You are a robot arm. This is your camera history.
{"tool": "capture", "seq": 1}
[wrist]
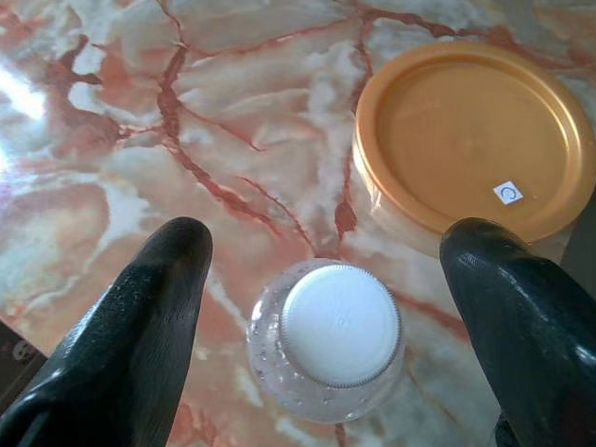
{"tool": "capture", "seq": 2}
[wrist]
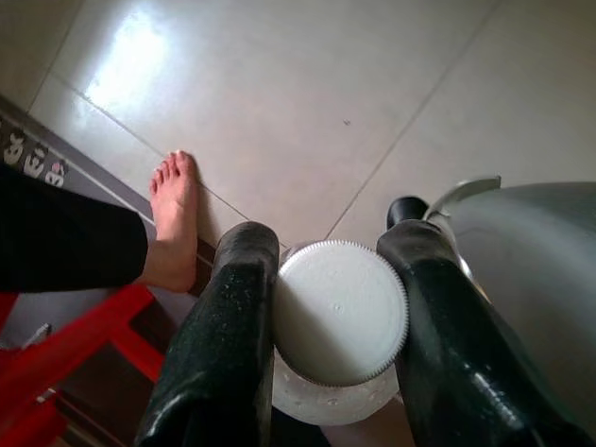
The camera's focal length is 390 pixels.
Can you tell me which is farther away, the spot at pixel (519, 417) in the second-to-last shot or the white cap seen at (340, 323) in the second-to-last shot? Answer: The white cap seen at (340, 323) in the second-to-last shot.
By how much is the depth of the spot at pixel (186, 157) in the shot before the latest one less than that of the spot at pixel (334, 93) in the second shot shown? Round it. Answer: 35cm.
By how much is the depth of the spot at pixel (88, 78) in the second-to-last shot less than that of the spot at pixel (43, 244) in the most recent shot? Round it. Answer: 10cm.
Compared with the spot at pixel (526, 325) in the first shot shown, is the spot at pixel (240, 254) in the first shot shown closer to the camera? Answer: No.
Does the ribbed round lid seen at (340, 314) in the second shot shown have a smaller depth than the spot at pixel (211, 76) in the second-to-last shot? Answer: Yes.
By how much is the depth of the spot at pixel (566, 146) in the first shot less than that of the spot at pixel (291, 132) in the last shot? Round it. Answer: 44cm.
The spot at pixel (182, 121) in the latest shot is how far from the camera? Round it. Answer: 66cm.
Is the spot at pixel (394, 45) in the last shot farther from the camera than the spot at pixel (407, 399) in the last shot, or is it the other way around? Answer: The spot at pixel (394, 45) in the last shot.
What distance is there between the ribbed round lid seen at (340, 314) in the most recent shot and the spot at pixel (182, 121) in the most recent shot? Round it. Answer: 65cm.
